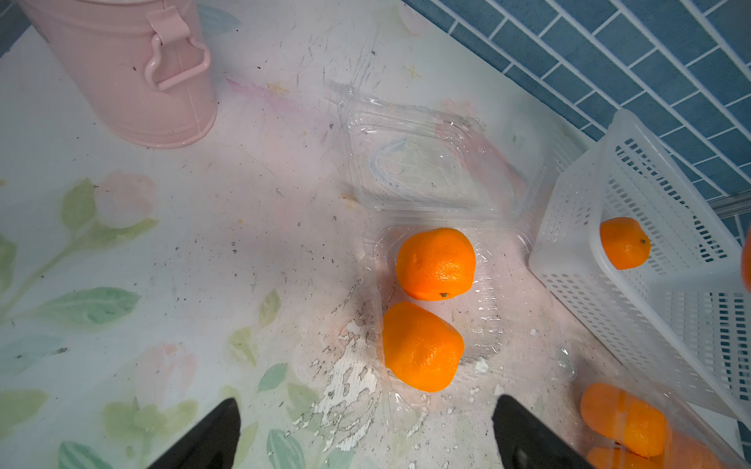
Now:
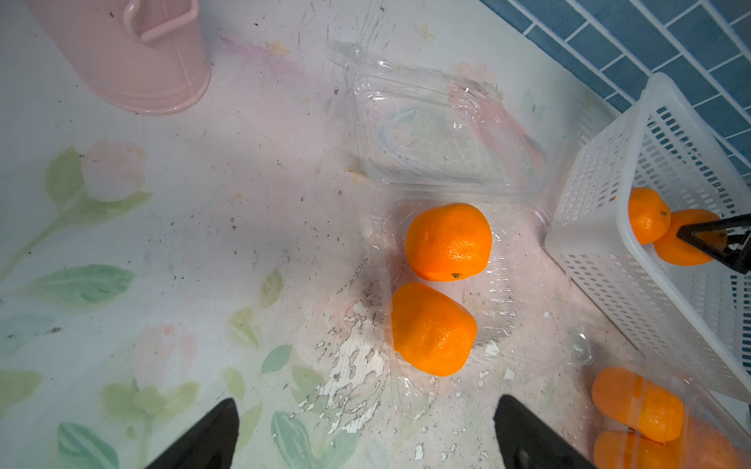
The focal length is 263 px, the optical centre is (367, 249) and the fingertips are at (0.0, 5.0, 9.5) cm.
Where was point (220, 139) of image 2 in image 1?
[224, 170]
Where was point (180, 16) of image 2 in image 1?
[194, 67]
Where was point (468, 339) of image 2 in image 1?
[455, 356]
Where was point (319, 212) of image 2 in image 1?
[315, 236]
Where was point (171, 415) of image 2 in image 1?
[170, 433]
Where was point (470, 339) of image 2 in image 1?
[457, 356]
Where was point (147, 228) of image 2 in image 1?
[153, 252]
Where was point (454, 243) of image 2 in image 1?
[440, 265]
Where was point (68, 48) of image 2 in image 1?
[89, 91]
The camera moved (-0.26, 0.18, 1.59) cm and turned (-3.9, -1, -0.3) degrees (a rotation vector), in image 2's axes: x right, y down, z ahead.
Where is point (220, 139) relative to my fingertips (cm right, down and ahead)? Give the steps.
Match in image 1: (224, 170)
Lens distortion: small, but non-square pixels can throw off triangulation
Depth by eye ≈ 22.5 cm
Right of the camera ≈ -12.5 cm
Down from the camera ≈ -8.9 cm
From the fingertips = (right, down, depth) − fingertips = (-12.5, -8.9, 22.5) − (0.0, 5.0, 9.5) = (-12.5, -13.9, 13.0) cm
Would the fingertips close on that exact spot? no
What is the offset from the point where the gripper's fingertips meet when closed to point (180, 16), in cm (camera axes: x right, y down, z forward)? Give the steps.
Match in image 1: (194, 67)
Lens distortion: small, but non-square pixels can throw off triangulation
Depth by eye ≈ 16.1 cm
Right of the camera ≈ -11.4 cm
Down from the camera ≈ -13.4 cm
From the fingertips = (right, down, depth) − fingertips = (-11.4, -13.4, 16.1) − (0.0, 5.0, 9.5) = (-11.4, -18.4, 6.6) cm
Would the fingertips close on that exact spot? no
